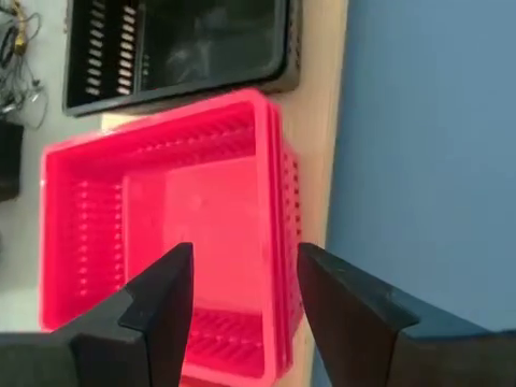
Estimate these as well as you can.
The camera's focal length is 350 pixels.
How far do the arm's fingertips sit from the red basket at column 185, row 177? Round it. -> The fingertips are 0.13m from the red basket at column 185, row 177.
By how much, and which way, is the black basket at column 161, row 53 off to the side of the gripper? Round it. -> Should be 0.05m left.
What's the forward offset of the black basket at column 161, row 53 from the fingertips along the tool axis? Round it. -> The black basket at column 161, row 53 is 0.19m ahead.
Would the jaws have to travel up or down in the wrist-cam image to be aimed directly at the black basket at column 161, row 53? -> Up in the wrist-cam view.
